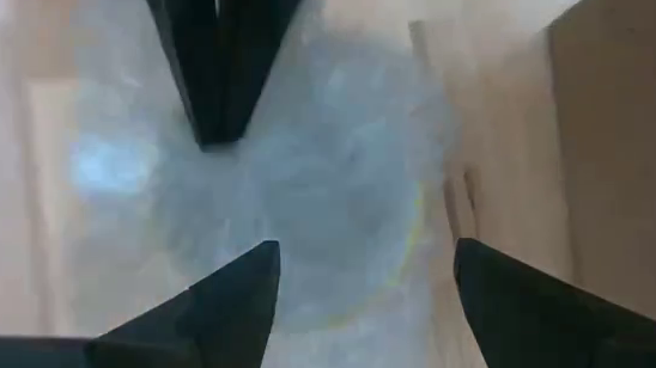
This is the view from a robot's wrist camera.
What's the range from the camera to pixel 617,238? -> 219 millimeters, roughly.
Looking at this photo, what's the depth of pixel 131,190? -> About 210 millimeters.
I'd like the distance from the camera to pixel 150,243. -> Pixel 150,243 sits about 208 millimeters away.
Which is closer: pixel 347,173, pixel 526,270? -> Going with pixel 526,270.
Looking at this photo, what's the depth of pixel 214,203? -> I'd say 216 millimeters.
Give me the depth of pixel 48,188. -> Looks like 203 millimeters.
